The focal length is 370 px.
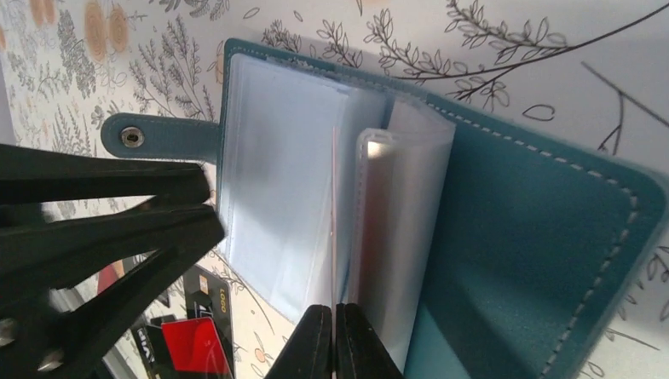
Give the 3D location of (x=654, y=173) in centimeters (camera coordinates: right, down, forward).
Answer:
(6.9, -0.3, 7.9)

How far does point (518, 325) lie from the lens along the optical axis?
10.0 cm

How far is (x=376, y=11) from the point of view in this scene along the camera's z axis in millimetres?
115

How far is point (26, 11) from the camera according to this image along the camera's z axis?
1.190 ft

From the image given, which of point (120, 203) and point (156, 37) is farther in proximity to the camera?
point (120, 203)

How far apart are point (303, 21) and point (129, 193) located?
88 millimetres

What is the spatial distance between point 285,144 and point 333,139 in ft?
0.075

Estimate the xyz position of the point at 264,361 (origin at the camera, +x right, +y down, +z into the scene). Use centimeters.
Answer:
(-3.8, 9.3, 19.7)

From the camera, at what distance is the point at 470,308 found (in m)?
0.109

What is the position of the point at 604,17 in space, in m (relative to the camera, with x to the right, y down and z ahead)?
(0.059, -0.037, 0.080)

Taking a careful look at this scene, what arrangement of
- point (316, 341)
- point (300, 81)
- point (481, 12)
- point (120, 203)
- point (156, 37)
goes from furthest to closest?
point (120, 203) → point (156, 37) → point (300, 81) → point (481, 12) → point (316, 341)

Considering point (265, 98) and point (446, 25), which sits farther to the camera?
point (265, 98)

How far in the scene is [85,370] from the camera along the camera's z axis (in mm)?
118

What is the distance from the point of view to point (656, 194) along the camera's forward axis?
0.078 m

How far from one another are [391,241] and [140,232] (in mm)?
73

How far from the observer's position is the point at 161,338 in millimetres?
289

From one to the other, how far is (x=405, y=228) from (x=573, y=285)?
0.142 feet

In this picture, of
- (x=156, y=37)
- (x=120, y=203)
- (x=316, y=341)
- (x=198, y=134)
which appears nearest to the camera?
(x=316, y=341)

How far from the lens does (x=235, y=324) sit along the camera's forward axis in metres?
0.209

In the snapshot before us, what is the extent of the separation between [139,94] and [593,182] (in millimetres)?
246

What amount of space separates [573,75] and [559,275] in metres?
0.049

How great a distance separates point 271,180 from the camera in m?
0.138

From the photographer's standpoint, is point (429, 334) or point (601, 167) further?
point (429, 334)
